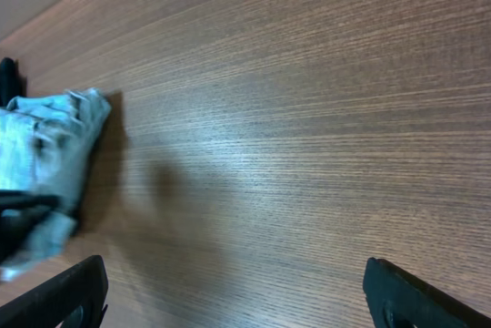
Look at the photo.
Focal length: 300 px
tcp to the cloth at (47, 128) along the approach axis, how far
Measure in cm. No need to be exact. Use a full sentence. The remaining forward travel before the fingers are even with the cloth at (47, 128) is 23 cm.
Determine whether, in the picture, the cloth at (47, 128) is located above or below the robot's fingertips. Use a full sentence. In the picture, the cloth at (47, 128) is above the robot's fingertips.
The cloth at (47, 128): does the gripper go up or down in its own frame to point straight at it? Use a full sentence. To aim directly at the cloth at (47, 128), the end effector must shift, in its own frame, down.
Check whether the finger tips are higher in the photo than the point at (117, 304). Yes.
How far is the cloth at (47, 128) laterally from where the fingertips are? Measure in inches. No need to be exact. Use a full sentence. The TCP must translate sideways to align with the cloth at (47, 128), by 8 in to the left.
